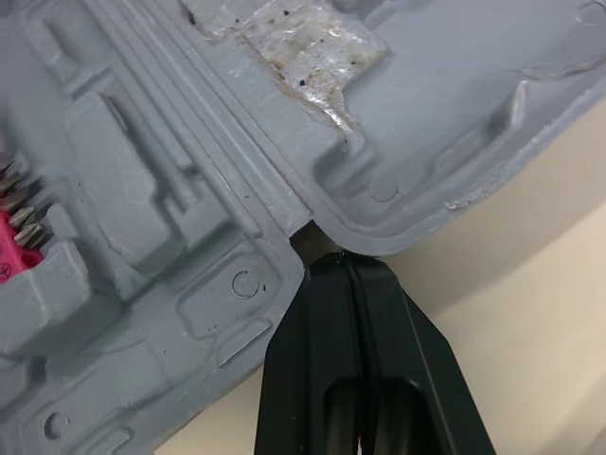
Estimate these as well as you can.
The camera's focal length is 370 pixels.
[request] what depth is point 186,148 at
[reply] 4.4 inches.
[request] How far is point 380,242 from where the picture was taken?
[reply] 3.2 inches.
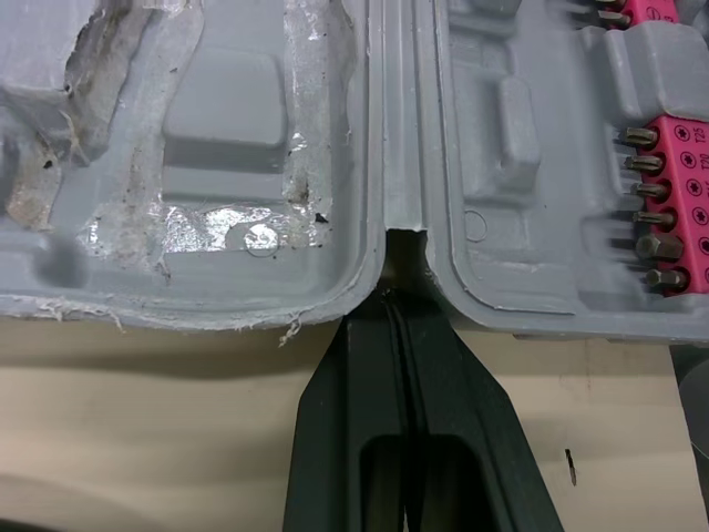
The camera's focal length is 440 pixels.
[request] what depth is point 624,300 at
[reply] 4.1 inches.
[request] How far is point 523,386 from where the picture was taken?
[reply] 4.1 inches.
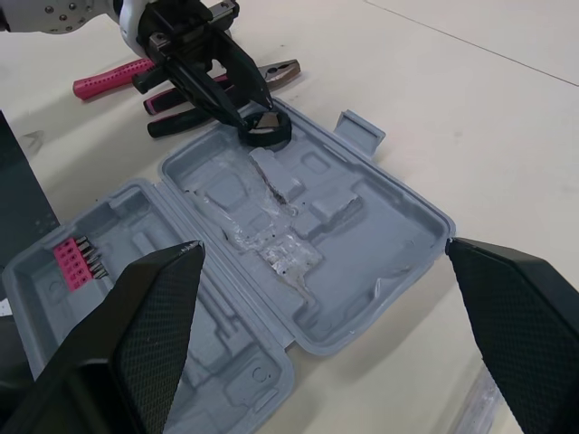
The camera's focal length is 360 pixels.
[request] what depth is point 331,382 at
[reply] 7.8 inches.
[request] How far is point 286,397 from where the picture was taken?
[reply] 7.1 inches.
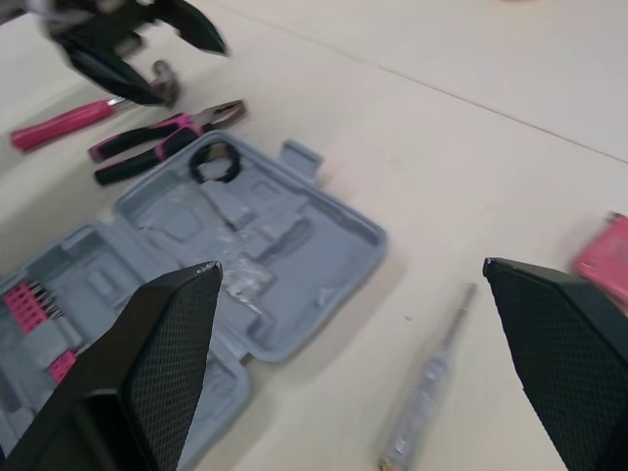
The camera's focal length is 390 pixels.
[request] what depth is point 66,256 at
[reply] 11.6 inches.
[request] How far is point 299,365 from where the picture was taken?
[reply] 9.4 inches.
